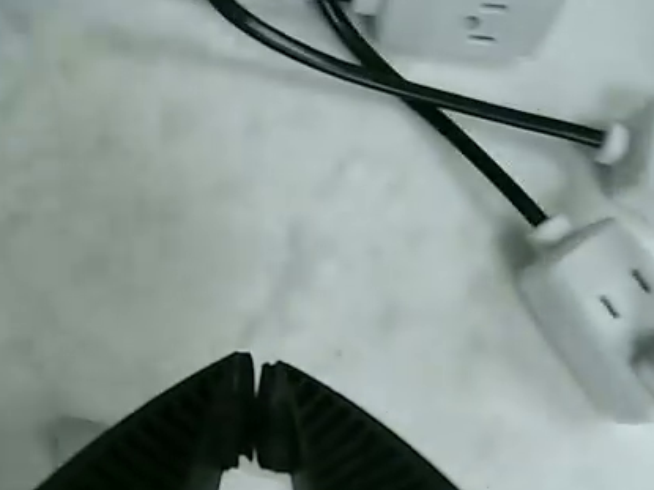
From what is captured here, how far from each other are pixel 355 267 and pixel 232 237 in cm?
3.4

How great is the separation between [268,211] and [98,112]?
0.053 meters

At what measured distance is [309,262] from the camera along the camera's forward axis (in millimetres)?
190

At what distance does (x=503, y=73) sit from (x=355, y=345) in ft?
0.300

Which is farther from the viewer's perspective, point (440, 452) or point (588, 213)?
point (588, 213)

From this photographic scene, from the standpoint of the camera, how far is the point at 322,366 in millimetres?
183

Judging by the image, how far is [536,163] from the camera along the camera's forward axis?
20.6 cm

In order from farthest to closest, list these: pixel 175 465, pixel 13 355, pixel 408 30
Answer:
pixel 408 30
pixel 13 355
pixel 175 465

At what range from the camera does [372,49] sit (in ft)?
0.668

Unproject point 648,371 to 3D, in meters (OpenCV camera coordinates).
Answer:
(0.076, 0.030, 0.171)

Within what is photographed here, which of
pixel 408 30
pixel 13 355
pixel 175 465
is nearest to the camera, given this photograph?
pixel 175 465

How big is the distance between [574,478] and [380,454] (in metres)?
0.102

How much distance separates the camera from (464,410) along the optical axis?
0.185 m

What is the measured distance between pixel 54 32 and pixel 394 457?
154mm

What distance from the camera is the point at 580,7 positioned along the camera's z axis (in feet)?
0.727

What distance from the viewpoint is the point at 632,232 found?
0.204 metres

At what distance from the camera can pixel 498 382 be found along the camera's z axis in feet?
0.619

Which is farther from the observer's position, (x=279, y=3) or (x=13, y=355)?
(x=279, y=3)

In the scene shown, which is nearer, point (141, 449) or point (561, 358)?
point (141, 449)

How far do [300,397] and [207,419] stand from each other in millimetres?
17

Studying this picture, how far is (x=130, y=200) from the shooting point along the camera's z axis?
0.614 feet

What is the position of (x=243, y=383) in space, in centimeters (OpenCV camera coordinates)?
(-1.5, 2.5, 12.7)

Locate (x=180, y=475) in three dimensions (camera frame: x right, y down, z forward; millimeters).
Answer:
(-21, 33, 98)
